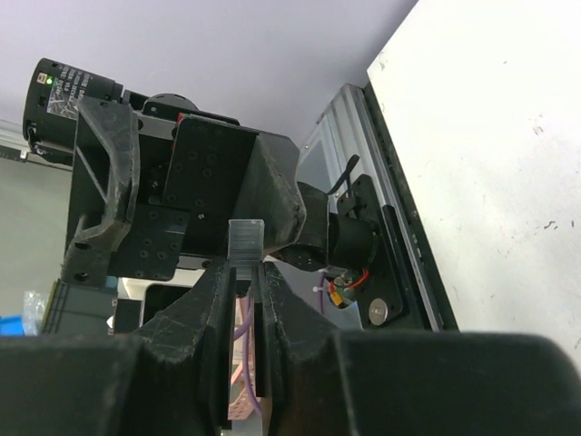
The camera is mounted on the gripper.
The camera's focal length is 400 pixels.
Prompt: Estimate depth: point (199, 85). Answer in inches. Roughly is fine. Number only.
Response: 24

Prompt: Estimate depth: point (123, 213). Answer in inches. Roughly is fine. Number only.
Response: 5

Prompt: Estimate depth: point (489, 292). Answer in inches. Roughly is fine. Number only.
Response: 14

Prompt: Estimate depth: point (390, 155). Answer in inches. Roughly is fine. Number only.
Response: 21

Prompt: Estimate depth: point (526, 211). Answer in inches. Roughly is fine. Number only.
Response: 13

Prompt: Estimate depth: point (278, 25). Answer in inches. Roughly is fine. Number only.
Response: 22

